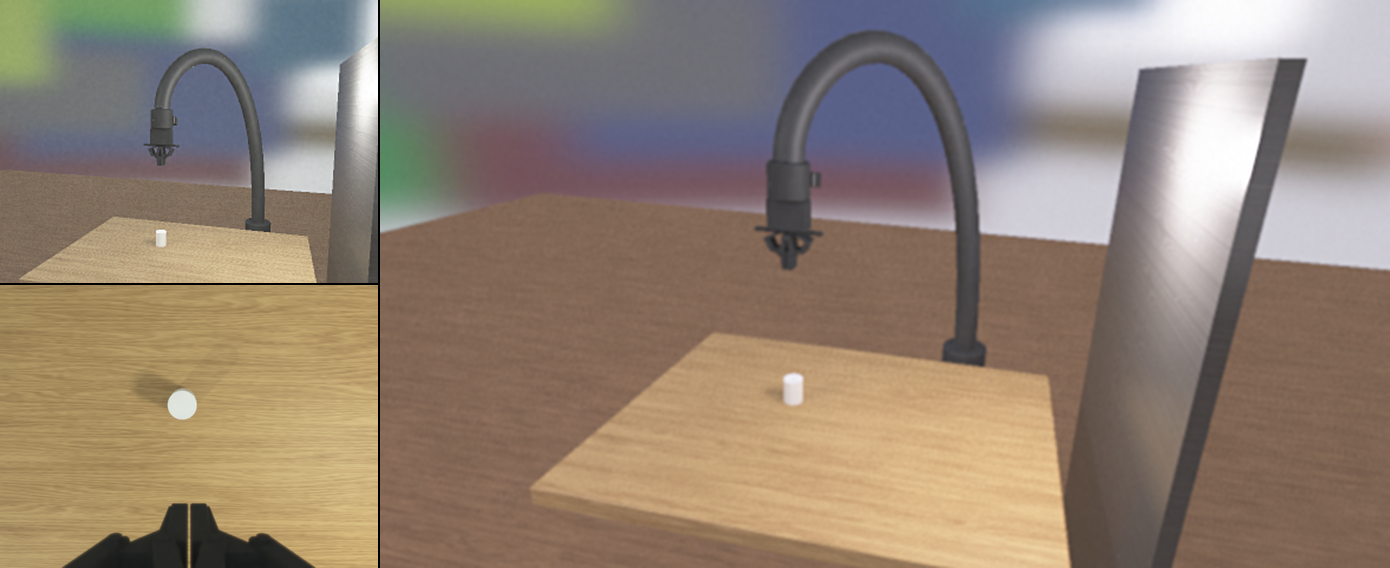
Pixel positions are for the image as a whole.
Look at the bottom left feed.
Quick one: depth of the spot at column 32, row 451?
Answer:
14.7in
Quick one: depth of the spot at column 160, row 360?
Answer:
13.9in
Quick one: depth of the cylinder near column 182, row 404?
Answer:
12.6in
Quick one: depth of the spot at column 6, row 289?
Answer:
13.3in
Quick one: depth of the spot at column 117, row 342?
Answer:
13.8in
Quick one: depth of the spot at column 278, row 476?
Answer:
15.0in
